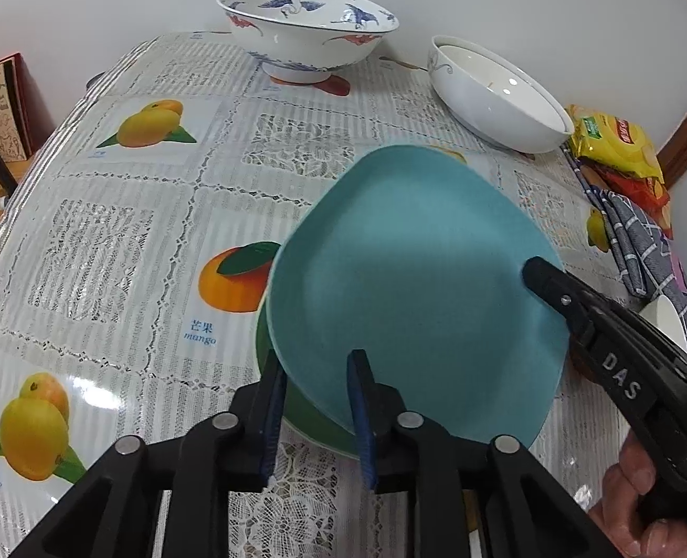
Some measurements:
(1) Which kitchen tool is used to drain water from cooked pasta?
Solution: A colander
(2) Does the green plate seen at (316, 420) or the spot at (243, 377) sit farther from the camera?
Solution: the spot at (243, 377)
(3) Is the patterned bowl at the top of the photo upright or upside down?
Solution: The patterned bowl is upright.
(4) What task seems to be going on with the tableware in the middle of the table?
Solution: A teal plate seems to be being picked up from, or placed onto, a green dish using grippers.
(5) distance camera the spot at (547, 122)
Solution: about 316 millimeters
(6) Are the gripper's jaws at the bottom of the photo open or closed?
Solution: The gripper's jaws are open, with a gap between them.
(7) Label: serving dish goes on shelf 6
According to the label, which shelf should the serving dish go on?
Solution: The serving dish should go on shelf 6.
